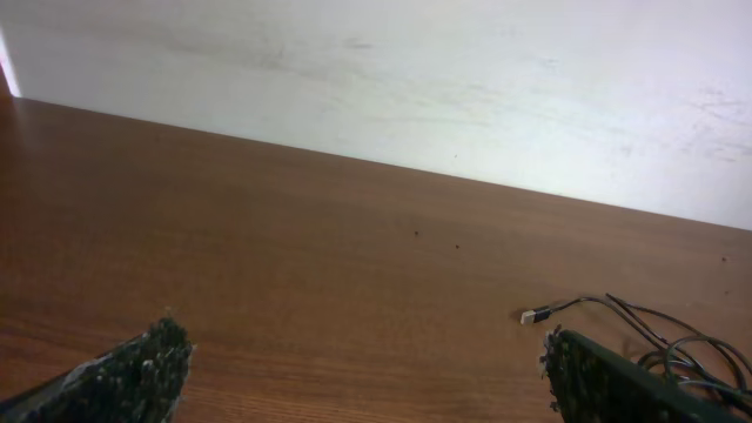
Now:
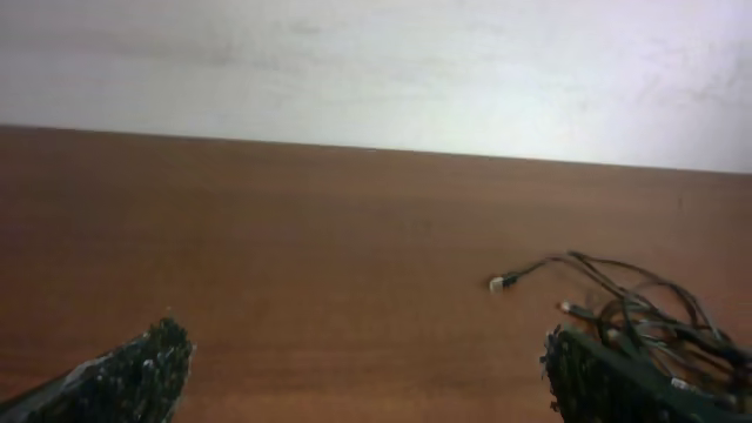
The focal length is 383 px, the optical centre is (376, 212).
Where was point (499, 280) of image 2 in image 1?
[531, 314]
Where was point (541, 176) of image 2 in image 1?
[575, 215]
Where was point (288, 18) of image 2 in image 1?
[342, 32]
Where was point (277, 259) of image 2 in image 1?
[306, 263]
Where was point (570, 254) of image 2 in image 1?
[607, 296]
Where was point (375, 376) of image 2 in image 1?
[397, 395]
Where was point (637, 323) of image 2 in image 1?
[677, 379]
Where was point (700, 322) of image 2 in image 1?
[747, 387]
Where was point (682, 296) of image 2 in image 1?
[727, 358]
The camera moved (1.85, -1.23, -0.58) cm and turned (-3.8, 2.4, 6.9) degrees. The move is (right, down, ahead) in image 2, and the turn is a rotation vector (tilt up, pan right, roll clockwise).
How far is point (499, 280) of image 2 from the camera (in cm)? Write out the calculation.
In image 1: (531, 314)
Lens distortion: small
Without the rotation = (531, 314) rotated by (3.8, -2.4, -6.9) degrees = (520, 268)
Disparity in x = 520 - 499 = 21 px
Pixels from centre = 520 - 376 = 144 px
Depth = (focal length * move right - pixels from centre * move ahead) / disparity = (383 * 1.85 - 144 * (-0.58)) / 21 = (708.55 - (-83.52)) / 21 = 792.07 / 21 = 37.7 cm
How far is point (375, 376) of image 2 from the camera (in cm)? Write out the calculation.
In image 1: (397, 395)
Lens distortion: small
Without the rotation = (397, 395) rotated by (3.8, -2.4, -6.9) degrees = (400, 362)
Disparity in x = 400 - 375 = 25 px
Pixels from centre = 400 - 376 = 24 px
Depth = (focal length * move right - pixels from centre * move ahead) / disparity = (383 * 1.85 - 24 * (-0.58)) / 25 = (708.55 - (-13.92)) / 25 = 722.47 / 25 = 28.9 cm
